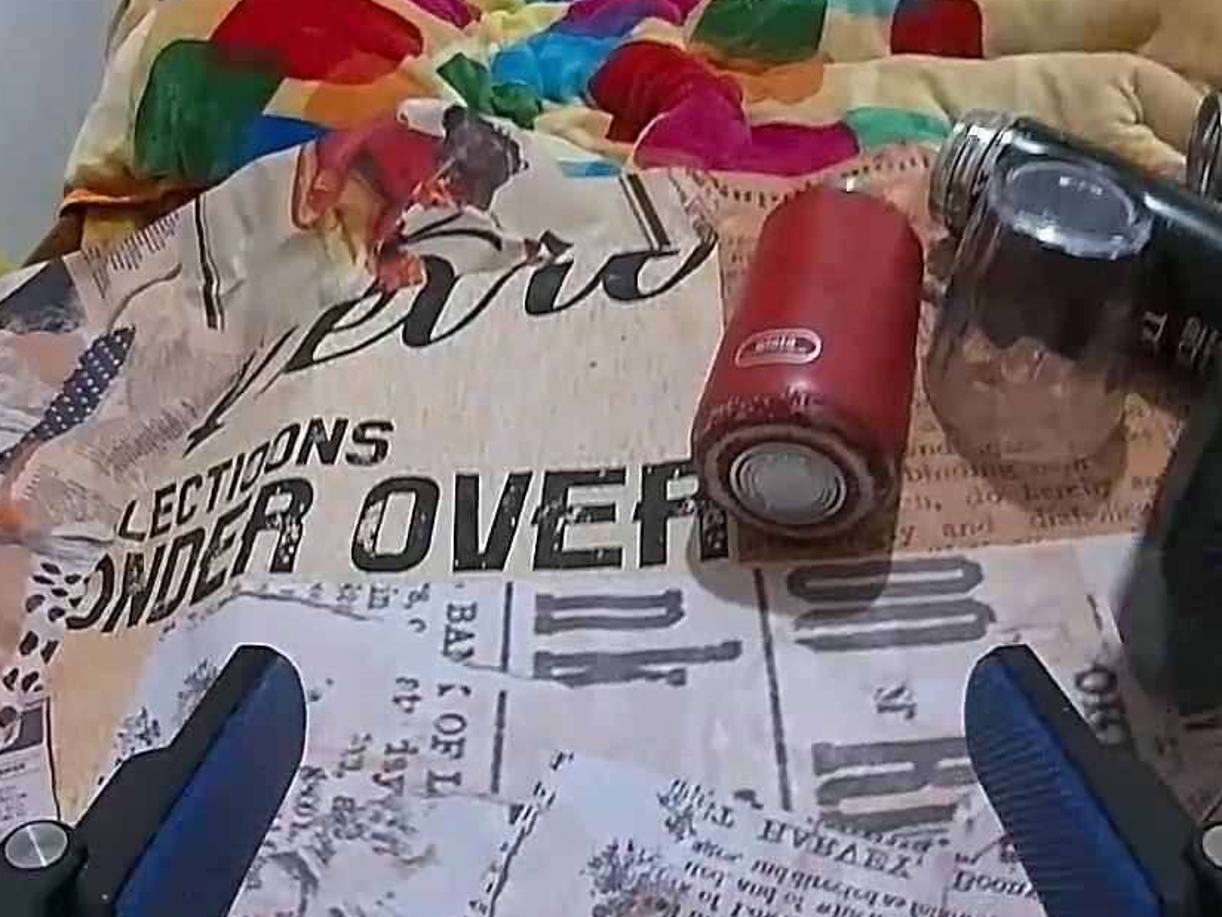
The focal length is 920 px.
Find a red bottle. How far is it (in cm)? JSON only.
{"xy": [801, 423], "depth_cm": 22.8}
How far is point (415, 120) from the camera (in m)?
0.525
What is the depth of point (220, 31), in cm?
64.2
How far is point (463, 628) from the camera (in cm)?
25.6
